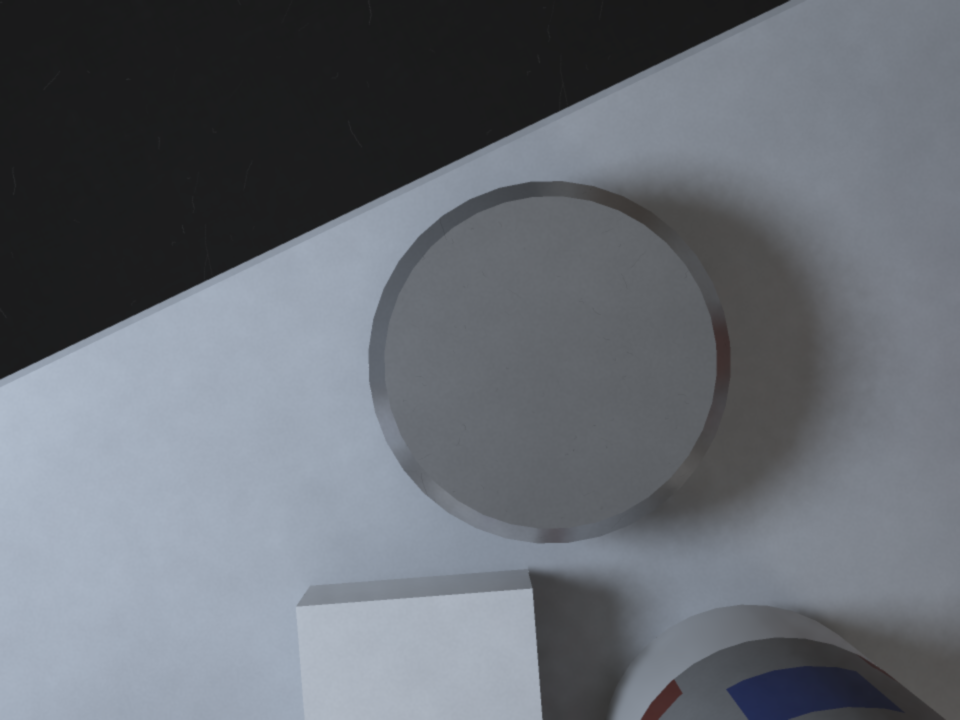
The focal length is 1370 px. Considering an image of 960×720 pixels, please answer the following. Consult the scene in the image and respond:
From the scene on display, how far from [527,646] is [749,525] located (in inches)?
2.73

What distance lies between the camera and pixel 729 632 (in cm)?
32.6

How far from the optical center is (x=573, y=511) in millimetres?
318

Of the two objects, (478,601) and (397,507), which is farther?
(397,507)

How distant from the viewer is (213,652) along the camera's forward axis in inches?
13.90

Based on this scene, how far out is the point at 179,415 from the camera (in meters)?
0.352

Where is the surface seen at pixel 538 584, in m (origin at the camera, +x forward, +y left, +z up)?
(0.353, -0.015, -0.058)

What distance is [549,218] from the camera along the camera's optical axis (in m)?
0.317

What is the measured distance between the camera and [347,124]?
1.271m

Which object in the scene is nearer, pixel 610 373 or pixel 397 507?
pixel 610 373

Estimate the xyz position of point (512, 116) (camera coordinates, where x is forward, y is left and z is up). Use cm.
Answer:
(127.2, -3.0, 22.5)

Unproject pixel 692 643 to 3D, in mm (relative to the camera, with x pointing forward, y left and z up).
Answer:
(330, -51, -68)

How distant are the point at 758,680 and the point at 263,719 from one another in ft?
0.446

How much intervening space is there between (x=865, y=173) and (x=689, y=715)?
0.491ft

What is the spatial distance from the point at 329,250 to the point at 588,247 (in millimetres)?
72

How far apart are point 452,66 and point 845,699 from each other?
3.513ft

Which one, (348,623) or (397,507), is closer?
(348,623)

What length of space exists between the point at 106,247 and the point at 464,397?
1.020 meters

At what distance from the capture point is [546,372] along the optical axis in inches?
12.51

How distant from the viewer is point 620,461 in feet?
1.043

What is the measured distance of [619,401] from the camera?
1.043 ft
